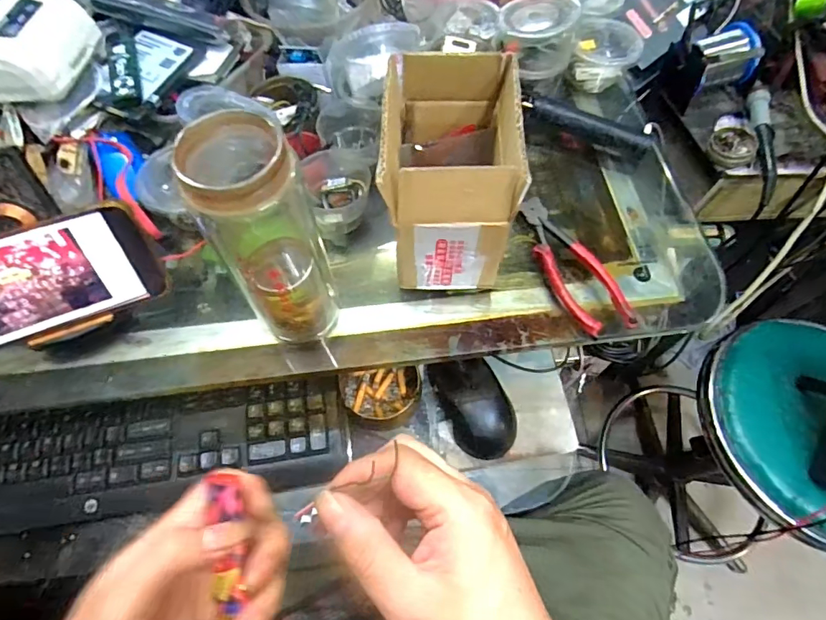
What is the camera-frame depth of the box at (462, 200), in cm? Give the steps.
Opposite edges: (453, 53), (453, 290)
True size across the line of sight ≈ 18.5 cm
Size in the image = 290 - 53 = 237 px
Focal length ≈ 480 px
Depth = focal length × true size / size in the image = 480 × 18.5 / 237 = 37.5 cm
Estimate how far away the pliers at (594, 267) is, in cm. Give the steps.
Opposite edges: (524, 200), (627, 327)
True size across the line of sight ≈ 13.8 cm
Size in the image = √((627 - 524)² + (327 - 200)²) = 164 px
Depth = focal length × true size / size in the image = 480 × 13.8 / 164 = 40.4 cm
